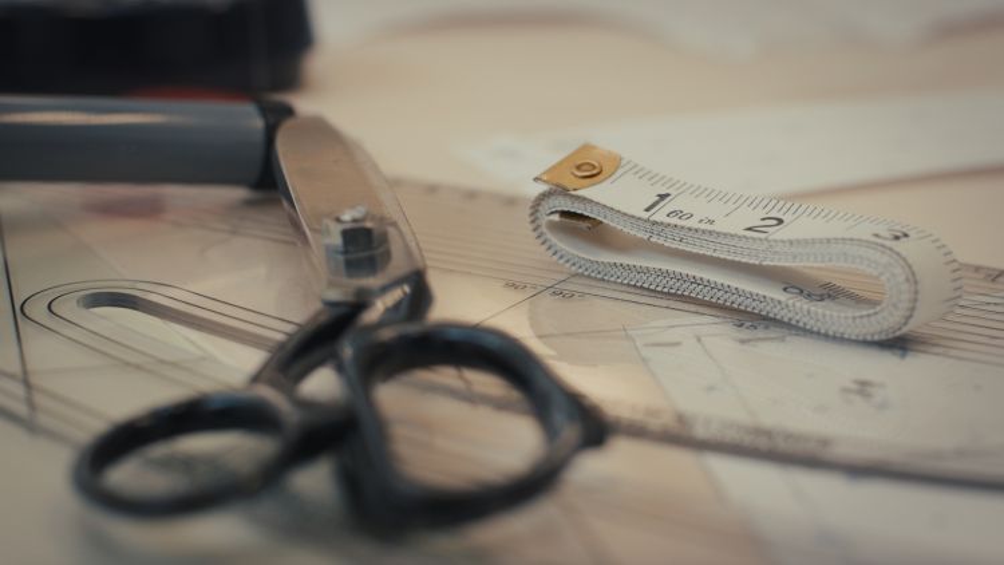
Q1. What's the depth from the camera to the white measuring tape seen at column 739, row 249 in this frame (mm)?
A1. In camera coordinates, the white measuring tape seen at column 739, row 249 has a depth of 347 mm.

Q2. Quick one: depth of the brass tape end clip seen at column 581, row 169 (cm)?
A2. The camera sees the brass tape end clip seen at column 581, row 169 at a depth of 37.2 cm.

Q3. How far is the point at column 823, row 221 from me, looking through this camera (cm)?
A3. The z-distance from the camera to the point at column 823, row 221 is 34.4 cm.

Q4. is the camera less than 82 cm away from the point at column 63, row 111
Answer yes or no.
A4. yes

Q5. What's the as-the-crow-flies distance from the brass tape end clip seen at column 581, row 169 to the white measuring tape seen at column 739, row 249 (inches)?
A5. The Euclidean distance from the brass tape end clip seen at column 581, row 169 to the white measuring tape seen at column 739, row 249 measures 1.7 in.

